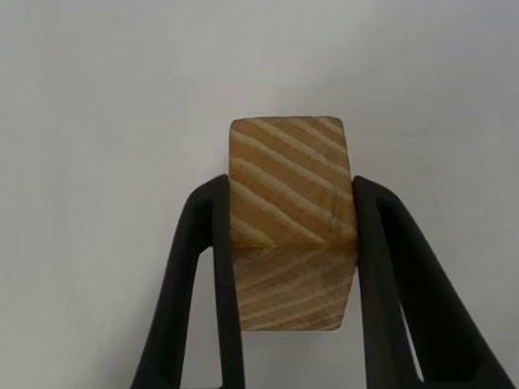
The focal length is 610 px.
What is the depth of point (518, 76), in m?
0.149
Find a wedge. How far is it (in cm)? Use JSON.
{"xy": [290, 221], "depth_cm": 11.9}
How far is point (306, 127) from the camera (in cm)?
12.9
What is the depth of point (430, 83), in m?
0.150
